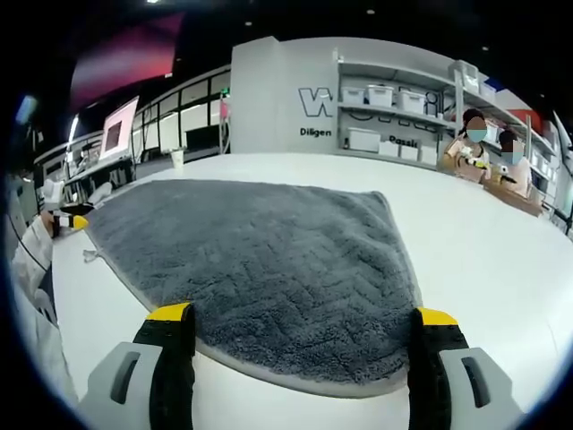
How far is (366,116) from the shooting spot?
7.226 ft

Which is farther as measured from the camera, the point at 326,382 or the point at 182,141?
the point at 182,141

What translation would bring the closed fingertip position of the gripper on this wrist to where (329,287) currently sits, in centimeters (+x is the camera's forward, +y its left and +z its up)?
(0.7, -1.4, 0.8)

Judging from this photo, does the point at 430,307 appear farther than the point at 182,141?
No

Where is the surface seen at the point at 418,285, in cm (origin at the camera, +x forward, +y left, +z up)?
(13.2, -10.5, -5.3)

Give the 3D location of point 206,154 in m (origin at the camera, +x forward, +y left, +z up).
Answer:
(2.538, 1.382, 1.064)

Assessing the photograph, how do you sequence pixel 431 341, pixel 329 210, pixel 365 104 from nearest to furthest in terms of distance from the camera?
pixel 431 341 < pixel 329 210 < pixel 365 104

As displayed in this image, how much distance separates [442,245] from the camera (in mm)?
187

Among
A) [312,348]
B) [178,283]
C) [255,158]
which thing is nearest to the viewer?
[312,348]

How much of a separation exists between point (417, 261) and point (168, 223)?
320 millimetres

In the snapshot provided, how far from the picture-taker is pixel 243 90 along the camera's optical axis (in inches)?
94.83

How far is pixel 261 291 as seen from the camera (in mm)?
131

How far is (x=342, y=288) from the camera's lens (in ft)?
0.436

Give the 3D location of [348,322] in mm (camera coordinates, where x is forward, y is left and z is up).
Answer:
(104, -33, -62)

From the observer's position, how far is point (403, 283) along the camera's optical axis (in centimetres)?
13.0

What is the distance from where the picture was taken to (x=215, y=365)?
7.7 centimetres

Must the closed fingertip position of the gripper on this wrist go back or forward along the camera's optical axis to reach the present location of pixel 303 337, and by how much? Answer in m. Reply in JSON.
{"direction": "back", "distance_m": 0.031}

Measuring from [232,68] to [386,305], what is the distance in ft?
11.732

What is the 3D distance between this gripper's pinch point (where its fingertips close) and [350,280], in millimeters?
35

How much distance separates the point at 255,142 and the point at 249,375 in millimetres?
3116

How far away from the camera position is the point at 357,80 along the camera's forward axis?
6.419 feet

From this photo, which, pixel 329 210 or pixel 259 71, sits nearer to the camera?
pixel 329 210

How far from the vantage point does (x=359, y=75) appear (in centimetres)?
188.4

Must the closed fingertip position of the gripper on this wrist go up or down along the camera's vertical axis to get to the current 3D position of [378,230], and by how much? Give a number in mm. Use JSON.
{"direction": "up", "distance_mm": 47}

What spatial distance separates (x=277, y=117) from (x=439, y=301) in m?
2.987

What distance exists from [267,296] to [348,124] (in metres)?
2.746

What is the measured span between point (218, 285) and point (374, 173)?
595 mm
